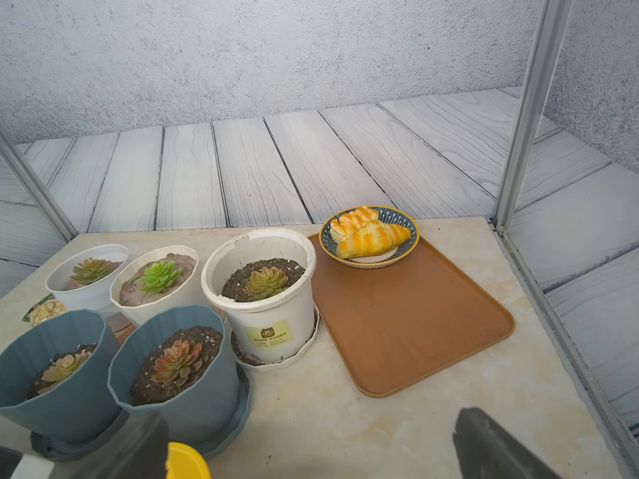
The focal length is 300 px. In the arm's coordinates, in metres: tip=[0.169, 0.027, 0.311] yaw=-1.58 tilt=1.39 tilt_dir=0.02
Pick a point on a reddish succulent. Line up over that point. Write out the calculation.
Reddish succulent: at (178, 360)
Spot straight below the gripper: below the image
Gap right in the image ≈ -0.197 m
Gap up in the image ≈ 0.163 m
Image right, in the arm's axes = (cos(yaw), sin(yaw)) = (cos(-1.58), sin(-1.58)) = (-0.009, -1.000)
Image up, in the arm's axes = (-sin(yaw), cos(yaw)) = (1.000, -0.009)
Move = gap right · image right + gap up · image up = -0.197 · (-0.009, -1.000) + 0.163 · (1.000, -0.009) = (0.165, 0.196) m
New position = tip + move = (0.169, 0.027) + (0.165, 0.196) = (0.334, 0.223) m
Distance to move = √(0.165² + 0.196²) = 0.256 m
Already lined up (within 0.02 m)? 0.256 ≥ 0.02, so no
